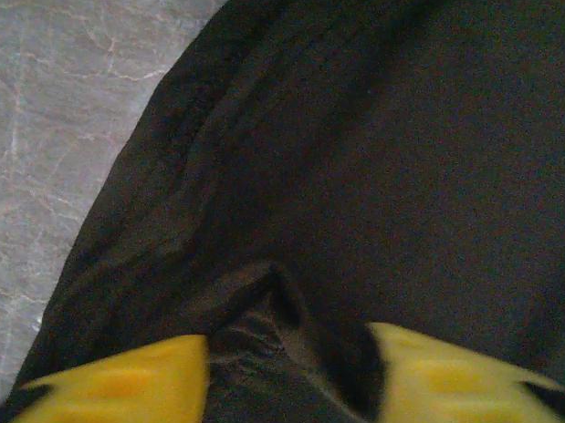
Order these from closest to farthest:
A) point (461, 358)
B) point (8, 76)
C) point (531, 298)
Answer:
1. point (461, 358)
2. point (8, 76)
3. point (531, 298)

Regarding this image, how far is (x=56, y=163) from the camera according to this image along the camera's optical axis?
0.351 ft

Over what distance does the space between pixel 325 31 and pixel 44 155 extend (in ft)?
0.304

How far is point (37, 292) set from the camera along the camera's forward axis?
112 mm

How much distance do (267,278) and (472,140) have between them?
7.9cm

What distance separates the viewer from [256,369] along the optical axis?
0.112m

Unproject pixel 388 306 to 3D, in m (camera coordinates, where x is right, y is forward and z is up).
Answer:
(0.035, 0.120, -0.032)

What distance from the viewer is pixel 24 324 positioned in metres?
0.113

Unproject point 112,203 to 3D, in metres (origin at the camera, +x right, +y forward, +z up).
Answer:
(-0.051, 0.107, 0.002)

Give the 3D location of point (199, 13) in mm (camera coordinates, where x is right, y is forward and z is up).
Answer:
(-24, 104, 58)

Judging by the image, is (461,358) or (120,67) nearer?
(461,358)

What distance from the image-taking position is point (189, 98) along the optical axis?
4.20 inches

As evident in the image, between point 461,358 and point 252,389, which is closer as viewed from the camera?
point 461,358

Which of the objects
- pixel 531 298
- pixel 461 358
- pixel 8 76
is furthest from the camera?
pixel 531 298

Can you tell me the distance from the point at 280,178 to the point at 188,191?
2.8 centimetres

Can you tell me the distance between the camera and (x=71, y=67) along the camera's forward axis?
10.4cm

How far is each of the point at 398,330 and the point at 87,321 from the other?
89 millimetres

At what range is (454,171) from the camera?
116mm

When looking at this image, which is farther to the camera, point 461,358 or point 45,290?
point 45,290

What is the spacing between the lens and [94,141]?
10.7 centimetres

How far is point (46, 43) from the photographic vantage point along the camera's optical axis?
0.102 meters

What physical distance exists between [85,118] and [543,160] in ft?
0.479

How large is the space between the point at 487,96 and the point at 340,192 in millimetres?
56
